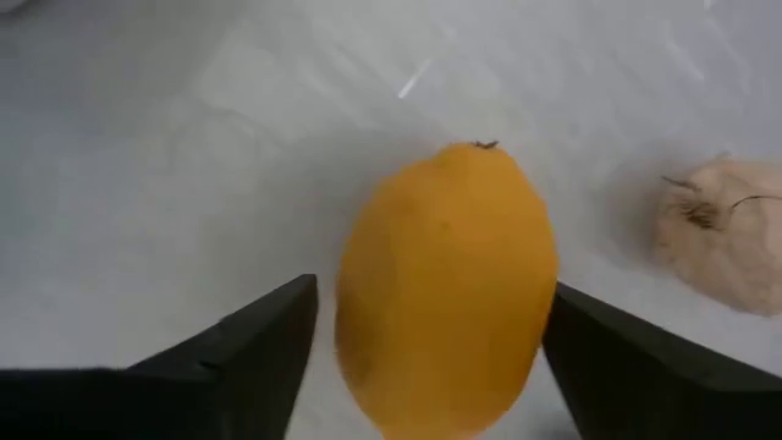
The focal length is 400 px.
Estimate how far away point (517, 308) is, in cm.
8.5
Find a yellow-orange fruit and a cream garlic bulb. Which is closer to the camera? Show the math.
Yellow-orange fruit: pixel (446, 287), depth ≈ 8.4 cm
Cream garlic bulb: pixel (722, 238), depth ≈ 10.4 cm
Depths: 8.4 < 10.4
Closer to the camera: yellow-orange fruit
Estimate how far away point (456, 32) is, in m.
0.121
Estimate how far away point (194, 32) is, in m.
0.115
